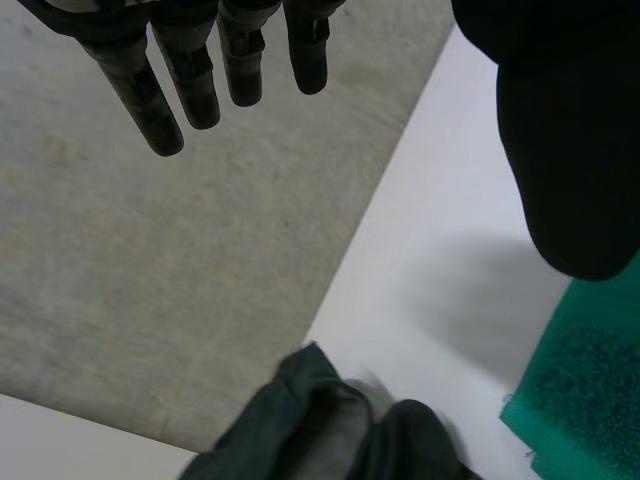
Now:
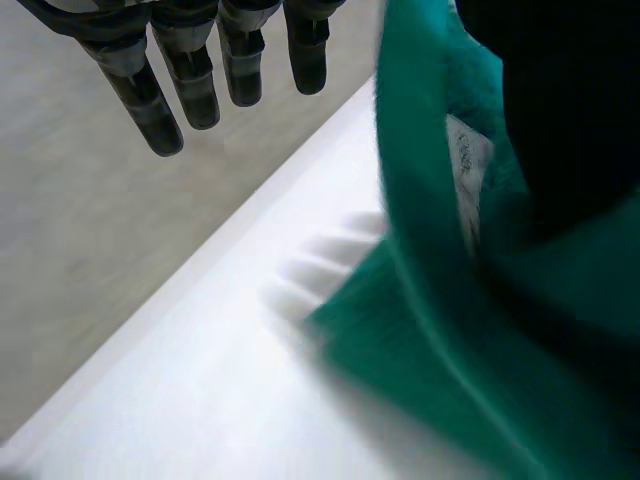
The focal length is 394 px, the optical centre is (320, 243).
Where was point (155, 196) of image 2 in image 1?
[330, 140]
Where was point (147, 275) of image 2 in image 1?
[345, 216]
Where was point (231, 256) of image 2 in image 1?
[454, 152]
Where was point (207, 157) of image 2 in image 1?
[363, 87]
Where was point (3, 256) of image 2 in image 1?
[230, 232]
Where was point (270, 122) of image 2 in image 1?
[409, 29]
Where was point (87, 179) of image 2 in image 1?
[271, 144]
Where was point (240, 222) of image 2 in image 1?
[427, 131]
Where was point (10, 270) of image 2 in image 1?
[239, 243]
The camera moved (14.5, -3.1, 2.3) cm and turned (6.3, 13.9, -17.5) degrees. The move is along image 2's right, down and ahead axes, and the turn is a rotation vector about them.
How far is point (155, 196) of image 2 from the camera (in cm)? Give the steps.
Same point in image 1: (330, 140)
Lens distortion: small
Without the rotation = (330, 140) rotated by (-6.3, -13.9, 17.5) degrees = (259, 177)
Parallax in x = 259 - 155 = 104 px
Pixels from centre = 259 - 320 = -61 px
Depth = (focal length * move right - pixels from centre * move ahead) / parallax = (394 * 14.5 - (-61) * 2.3) / 104 = (5713 - (-140.3)) / 104 = 5853.3 / 104 = 56.3 cm
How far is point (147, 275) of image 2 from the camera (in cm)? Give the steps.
Same point in image 1: (345, 216)
Lens distortion: small
Without the rotation = (345, 216) rotated by (-6.3, -13.9, 17.5) degrees = (250, 253)
Parallax in x = 250 - 147 = 103 px
Pixels from centre = 250 - 320 = -70 px
Depth = (focal length * move right - pixels from centre * move ahead) / parallax = (394 * 14.5 - (-70) * 2.3) / 103 = (5713 - (-161)) / 103 = 5874 / 103 = 57.0 cm
